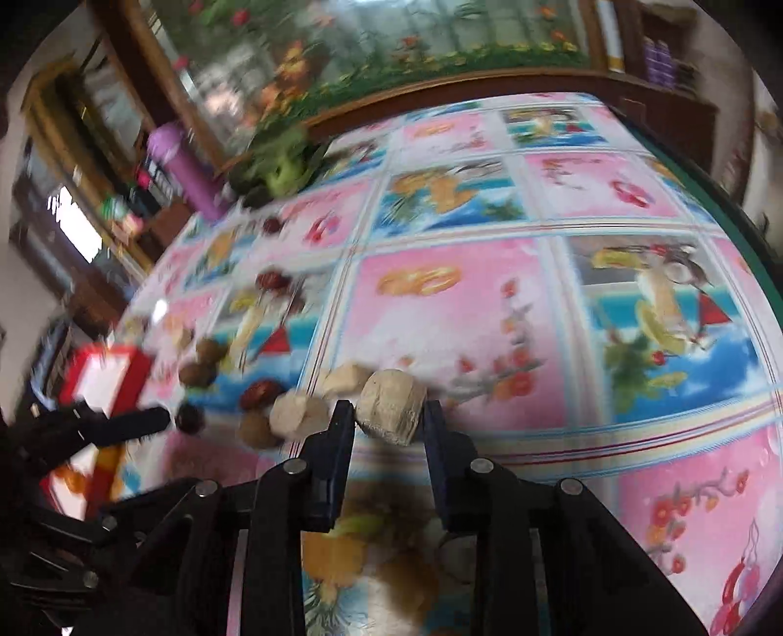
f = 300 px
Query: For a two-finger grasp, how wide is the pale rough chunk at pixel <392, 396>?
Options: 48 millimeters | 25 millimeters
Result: 25 millimeters
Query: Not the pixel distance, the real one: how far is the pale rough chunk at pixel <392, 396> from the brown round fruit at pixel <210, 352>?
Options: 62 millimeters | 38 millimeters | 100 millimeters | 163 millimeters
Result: 163 millimeters
